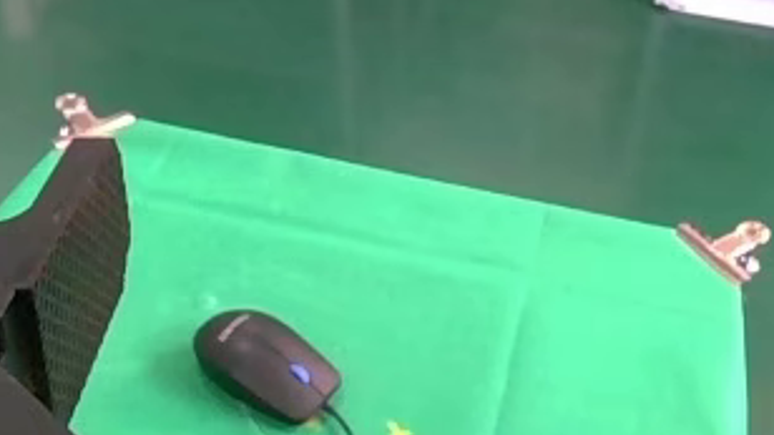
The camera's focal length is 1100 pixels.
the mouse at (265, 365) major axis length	10.0 centimetres
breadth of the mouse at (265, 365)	5.7 centimetres
